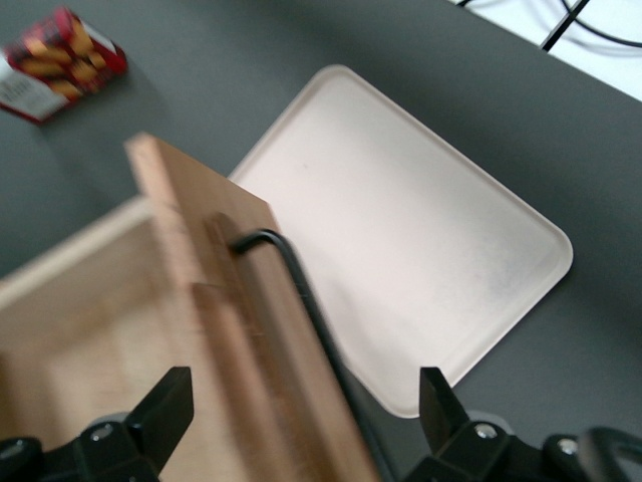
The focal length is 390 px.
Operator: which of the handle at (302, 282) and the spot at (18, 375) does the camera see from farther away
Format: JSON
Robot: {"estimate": "spot at (18, 375)"}
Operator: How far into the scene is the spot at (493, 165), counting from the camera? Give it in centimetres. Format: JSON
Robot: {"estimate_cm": 44.2}
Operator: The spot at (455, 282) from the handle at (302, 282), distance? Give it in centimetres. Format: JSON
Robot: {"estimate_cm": 25.9}
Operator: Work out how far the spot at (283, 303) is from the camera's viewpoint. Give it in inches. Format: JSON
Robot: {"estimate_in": 10.9}
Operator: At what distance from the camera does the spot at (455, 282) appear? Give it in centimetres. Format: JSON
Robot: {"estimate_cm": 43.8}
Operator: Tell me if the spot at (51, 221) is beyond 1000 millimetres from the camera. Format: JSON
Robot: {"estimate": false}
